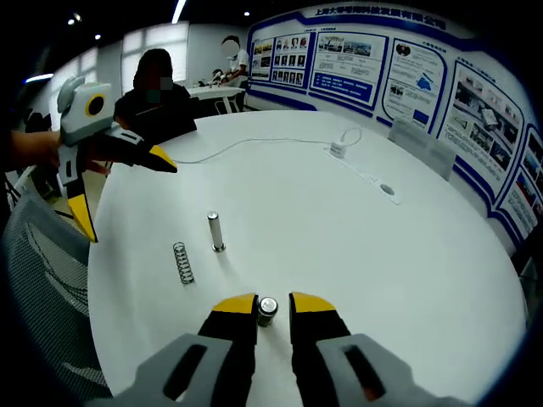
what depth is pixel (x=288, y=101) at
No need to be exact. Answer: 112 in
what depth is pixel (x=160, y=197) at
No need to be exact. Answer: 10 in
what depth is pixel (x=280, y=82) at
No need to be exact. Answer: 110 in
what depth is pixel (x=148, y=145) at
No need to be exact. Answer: 7 in
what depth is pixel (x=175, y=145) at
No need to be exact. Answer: 17 in
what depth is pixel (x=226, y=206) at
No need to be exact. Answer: 11 in
